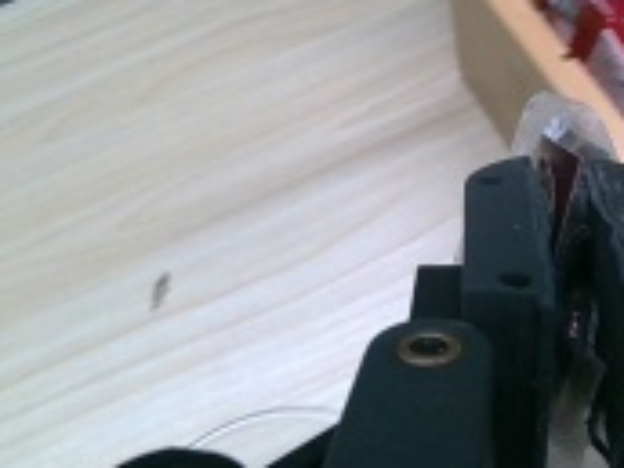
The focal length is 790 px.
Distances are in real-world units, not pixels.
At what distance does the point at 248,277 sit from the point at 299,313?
28 mm

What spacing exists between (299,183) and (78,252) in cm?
9.2

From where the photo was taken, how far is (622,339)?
0.081m

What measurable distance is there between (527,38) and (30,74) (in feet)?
0.876

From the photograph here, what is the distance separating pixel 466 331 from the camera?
0.243 feet

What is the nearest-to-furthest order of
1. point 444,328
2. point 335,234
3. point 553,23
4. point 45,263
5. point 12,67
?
1. point 444,328
2. point 553,23
3. point 335,234
4. point 45,263
5. point 12,67

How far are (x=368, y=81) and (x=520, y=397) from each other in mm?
294

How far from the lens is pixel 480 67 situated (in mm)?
308

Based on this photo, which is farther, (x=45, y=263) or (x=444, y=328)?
(x=45, y=263)

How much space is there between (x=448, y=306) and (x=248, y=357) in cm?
21.7

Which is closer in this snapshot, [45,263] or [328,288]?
[328,288]

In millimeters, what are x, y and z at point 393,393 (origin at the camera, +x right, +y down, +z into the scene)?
(7, 13, 67)

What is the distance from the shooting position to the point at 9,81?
0.421 meters

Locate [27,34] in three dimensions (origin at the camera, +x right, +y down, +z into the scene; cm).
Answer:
(-14.1, -10.3, 44.0)

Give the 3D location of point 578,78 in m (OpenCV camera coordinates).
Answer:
(0.083, -0.049, 0.234)

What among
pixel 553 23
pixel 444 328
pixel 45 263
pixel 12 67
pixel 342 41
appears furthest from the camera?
pixel 12 67

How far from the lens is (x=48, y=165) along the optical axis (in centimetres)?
38.1

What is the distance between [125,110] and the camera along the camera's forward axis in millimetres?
389

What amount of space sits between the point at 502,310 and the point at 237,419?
219mm

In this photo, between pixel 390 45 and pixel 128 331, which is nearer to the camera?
pixel 128 331

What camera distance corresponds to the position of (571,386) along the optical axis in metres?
0.096

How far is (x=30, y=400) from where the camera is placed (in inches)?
12.34

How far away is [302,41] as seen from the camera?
15.20 inches
